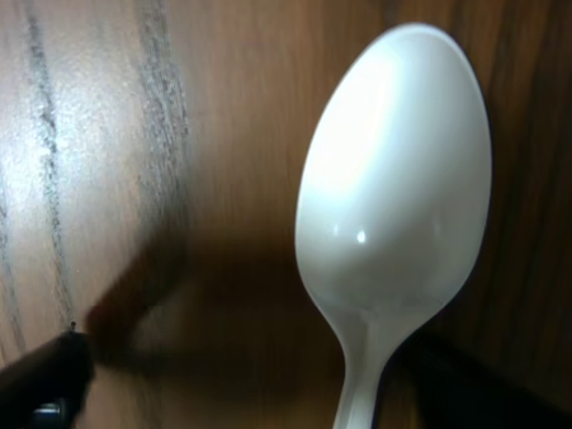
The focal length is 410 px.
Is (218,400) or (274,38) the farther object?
(218,400)

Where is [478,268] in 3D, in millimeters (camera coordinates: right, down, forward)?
(41, 12, 93)

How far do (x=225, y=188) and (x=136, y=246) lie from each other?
0.078 ft

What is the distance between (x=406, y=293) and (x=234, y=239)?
1.58 inches

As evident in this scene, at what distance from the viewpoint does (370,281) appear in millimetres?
92

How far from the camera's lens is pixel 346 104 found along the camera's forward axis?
0.257ft

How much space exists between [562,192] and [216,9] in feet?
0.251

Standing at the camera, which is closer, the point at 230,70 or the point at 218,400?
the point at 230,70

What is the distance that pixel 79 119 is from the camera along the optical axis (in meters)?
0.077

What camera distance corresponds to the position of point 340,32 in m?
0.075

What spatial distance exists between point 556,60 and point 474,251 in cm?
3.9

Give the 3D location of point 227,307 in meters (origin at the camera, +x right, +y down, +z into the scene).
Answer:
(-0.013, 0.021, 0.093)

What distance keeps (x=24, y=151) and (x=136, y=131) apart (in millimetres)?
24

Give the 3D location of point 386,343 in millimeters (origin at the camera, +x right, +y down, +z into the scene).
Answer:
(23, 30, 98)

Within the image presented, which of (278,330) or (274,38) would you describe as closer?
(274,38)

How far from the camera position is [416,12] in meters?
0.074

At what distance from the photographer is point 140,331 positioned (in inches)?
3.71

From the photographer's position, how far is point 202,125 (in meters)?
0.079

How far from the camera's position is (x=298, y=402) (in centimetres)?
10.4

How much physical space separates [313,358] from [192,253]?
39 mm

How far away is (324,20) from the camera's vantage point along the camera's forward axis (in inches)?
2.91
